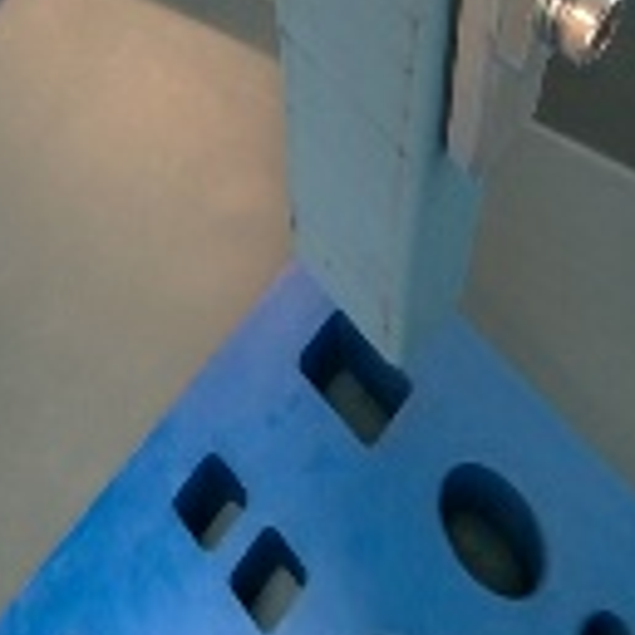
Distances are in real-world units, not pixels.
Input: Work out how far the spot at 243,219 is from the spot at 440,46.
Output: Estimated: 294 mm.
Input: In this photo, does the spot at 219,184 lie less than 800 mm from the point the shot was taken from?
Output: yes
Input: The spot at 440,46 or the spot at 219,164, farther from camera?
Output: The spot at 219,164, I'd say.
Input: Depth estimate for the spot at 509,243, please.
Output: I'd estimate 395 mm.
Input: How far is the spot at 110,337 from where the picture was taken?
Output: I'd estimate 390 mm.
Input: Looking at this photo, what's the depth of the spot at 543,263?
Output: It's 390 mm away.
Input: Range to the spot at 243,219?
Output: It's about 409 mm away.
